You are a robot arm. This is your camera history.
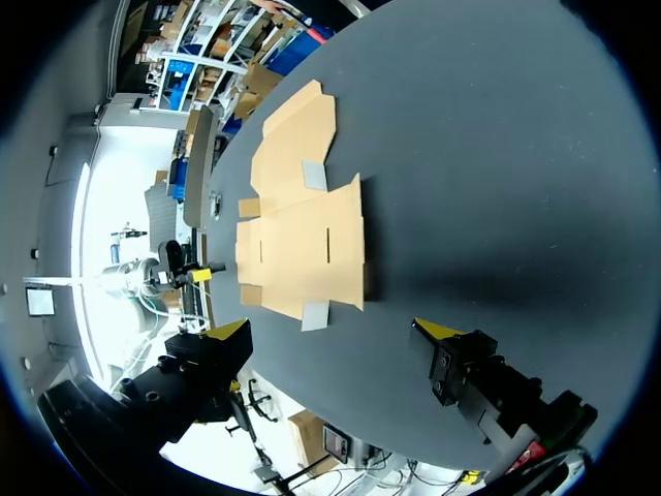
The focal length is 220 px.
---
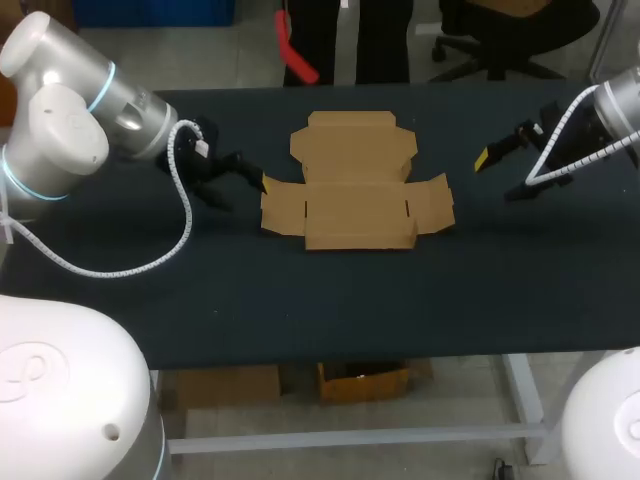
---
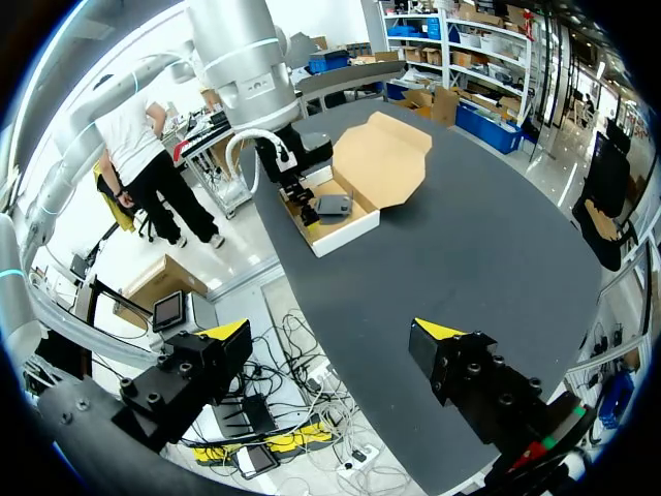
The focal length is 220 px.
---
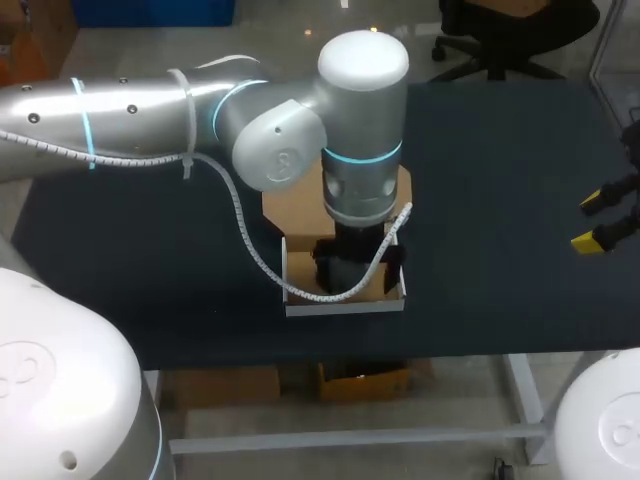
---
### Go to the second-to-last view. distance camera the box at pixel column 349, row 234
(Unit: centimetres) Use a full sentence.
The image puts the box at pixel column 349, row 234 at a depth of 40.6 cm.

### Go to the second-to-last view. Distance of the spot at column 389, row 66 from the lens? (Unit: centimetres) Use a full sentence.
Along the camera's viewing axis, the spot at column 389, row 66 is 170.2 cm out.

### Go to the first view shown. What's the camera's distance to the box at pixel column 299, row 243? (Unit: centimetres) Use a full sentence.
Along the camera's viewing axis, the box at pixel column 299, row 243 is 32.3 cm out.

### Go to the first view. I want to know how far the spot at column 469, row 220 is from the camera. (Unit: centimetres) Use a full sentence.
The z-distance from the camera to the spot at column 469, row 220 is 15.7 cm.

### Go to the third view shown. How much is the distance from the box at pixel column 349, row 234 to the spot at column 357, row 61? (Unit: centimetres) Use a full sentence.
Measured in 3D, the distance from the box at pixel column 349, row 234 to the spot at column 357, row 61 is 256.1 cm.

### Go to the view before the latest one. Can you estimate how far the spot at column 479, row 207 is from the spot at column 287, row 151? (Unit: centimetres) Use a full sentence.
The real-world distance between the spot at column 287, row 151 and the spot at column 479, row 207 is approximately 42.0 cm.

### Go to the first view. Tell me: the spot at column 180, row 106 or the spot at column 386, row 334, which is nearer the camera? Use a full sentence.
Of the spot at column 180, row 106 and the spot at column 386, row 334, the camera is closer to the spot at column 386, row 334.

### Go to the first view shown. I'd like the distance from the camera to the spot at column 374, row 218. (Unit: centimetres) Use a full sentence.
By my estimate, the spot at column 374, row 218 is 22.8 cm from the camera.

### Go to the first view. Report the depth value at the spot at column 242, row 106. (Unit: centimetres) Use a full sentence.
The depth of the spot at column 242, row 106 is 166.9 cm.

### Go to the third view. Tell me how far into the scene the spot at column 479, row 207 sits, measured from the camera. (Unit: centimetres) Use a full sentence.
From the lens, the spot at column 479, row 207 is about 40.7 cm away.

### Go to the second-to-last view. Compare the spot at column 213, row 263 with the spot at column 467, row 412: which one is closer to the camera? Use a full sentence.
Between the spot at column 213, row 263 and the spot at column 467, row 412, the one that comes first in depth is the spot at column 467, row 412.

